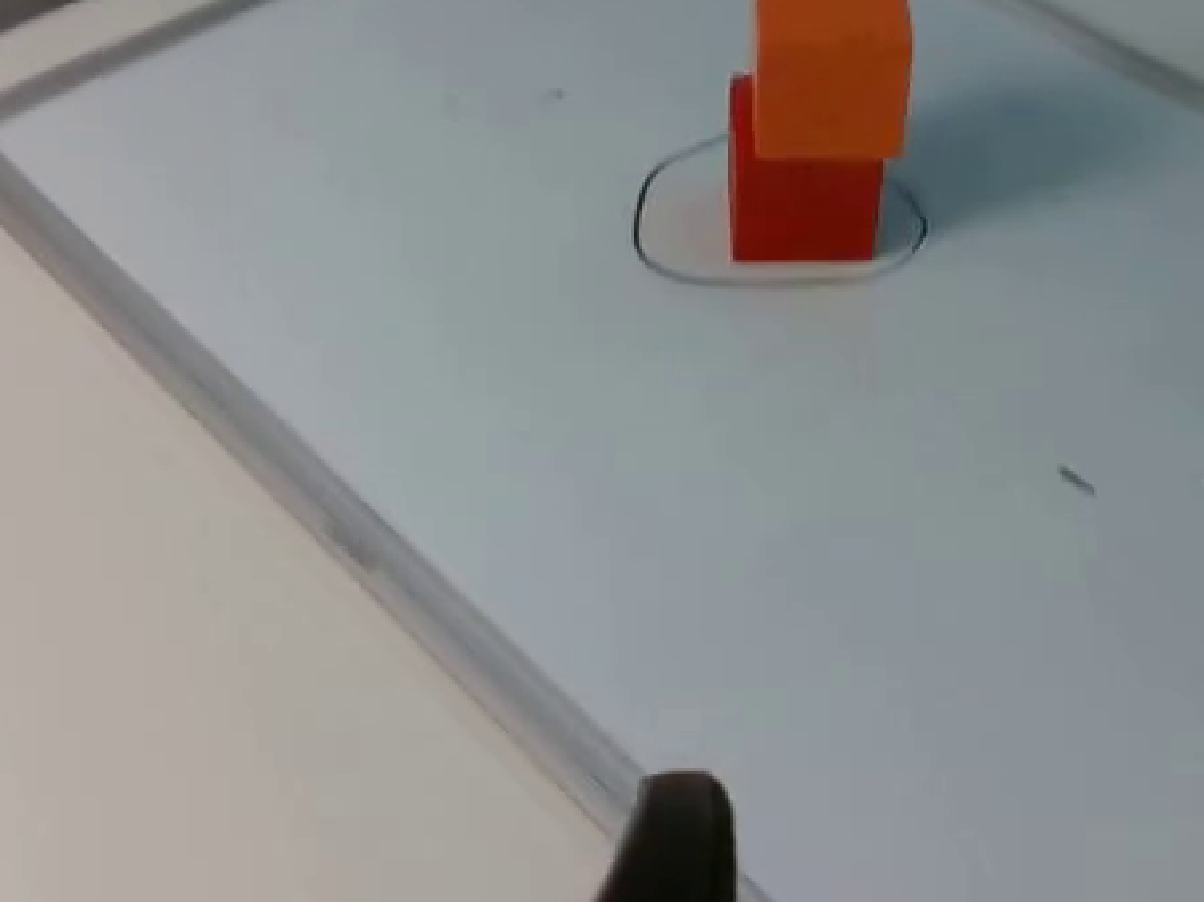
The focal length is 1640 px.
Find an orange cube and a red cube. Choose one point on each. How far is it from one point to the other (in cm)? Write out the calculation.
Orange cube: pixel (833, 28), depth ≈ 51.8 cm
Red cube: pixel (798, 212), depth ≈ 57.1 cm
Gap in the image plane ≈ 5.2 cm
Depth gap = 57.1 - 51.8 = 5.3 cm
Straight-line distance = √(gap in the image plane² + depth gap²) = √(5.2² + 5.3²) = 7.4 cm
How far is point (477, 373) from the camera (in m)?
0.555
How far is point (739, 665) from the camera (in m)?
0.473
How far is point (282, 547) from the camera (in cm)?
51.1
